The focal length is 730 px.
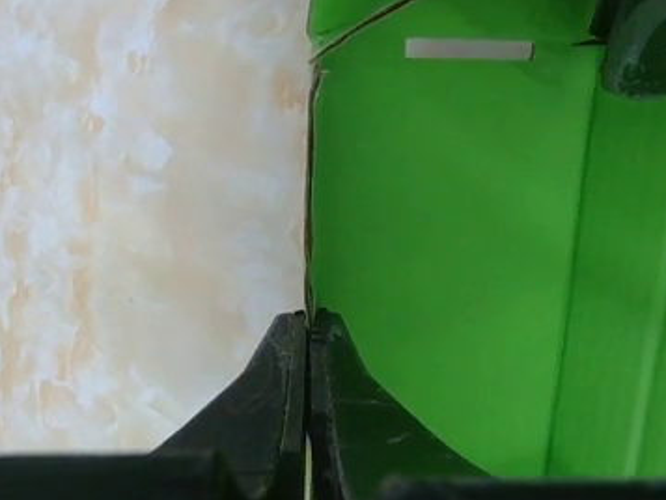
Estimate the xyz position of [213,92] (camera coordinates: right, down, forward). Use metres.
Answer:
(-0.040, -0.052, 0.239)

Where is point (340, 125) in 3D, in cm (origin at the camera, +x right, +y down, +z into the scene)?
(0.1, -2.3, 13.6)

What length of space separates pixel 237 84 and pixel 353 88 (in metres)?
0.11

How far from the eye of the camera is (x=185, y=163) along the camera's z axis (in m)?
0.25

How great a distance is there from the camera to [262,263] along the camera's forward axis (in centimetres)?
24.3

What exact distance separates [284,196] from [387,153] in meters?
0.09

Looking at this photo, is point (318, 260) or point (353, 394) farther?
point (318, 260)

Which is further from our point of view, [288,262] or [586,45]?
[288,262]

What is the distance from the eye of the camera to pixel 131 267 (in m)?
0.26

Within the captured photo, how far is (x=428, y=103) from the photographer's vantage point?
146 mm

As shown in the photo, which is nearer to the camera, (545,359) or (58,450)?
(545,359)

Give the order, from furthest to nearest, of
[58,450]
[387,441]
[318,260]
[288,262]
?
1. [58,450]
2. [288,262]
3. [318,260]
4. [387,441]

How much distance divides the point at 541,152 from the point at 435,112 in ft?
0.10

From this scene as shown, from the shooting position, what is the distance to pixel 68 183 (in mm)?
267

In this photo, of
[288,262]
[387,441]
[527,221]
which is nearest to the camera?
[387,441]

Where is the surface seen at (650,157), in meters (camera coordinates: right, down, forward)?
(0.070, -0.021, 0.164)

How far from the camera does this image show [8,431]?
0.30 meters

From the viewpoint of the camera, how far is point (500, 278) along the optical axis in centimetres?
17.2

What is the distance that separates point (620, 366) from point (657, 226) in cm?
3.8

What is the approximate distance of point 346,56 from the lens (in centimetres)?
13.3

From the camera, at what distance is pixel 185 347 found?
0.855 ft

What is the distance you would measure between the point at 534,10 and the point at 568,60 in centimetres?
1.5
